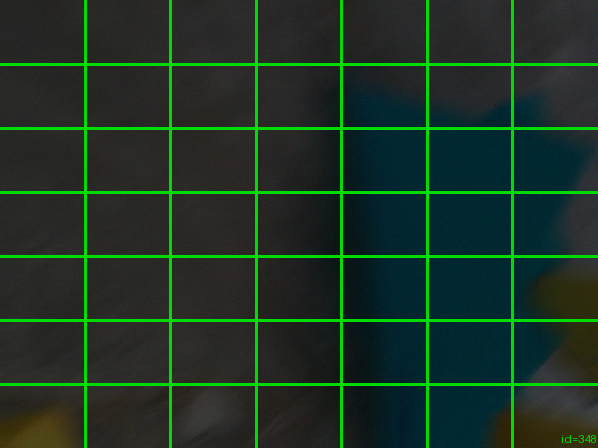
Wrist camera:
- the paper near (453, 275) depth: 172 millimeters.
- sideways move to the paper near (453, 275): 66 millimeters to the right.
